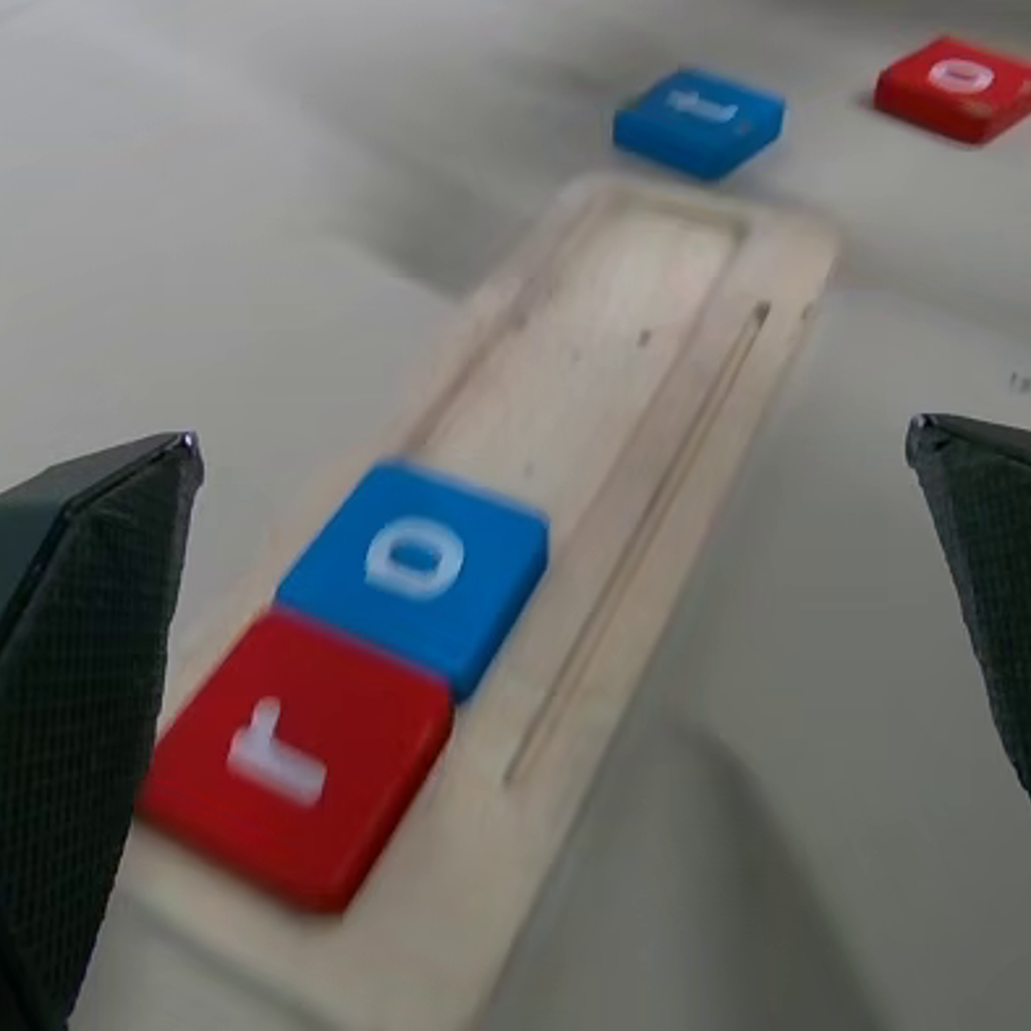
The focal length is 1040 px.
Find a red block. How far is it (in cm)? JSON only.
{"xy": [959, 90], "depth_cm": 24.4}
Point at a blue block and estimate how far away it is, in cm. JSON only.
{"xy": [425, 566], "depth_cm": 14.8}
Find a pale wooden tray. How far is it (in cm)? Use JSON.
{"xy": [600, 388], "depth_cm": 18.5}
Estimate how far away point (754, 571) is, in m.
0.153
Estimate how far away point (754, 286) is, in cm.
20.4
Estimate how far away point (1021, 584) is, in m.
0.084
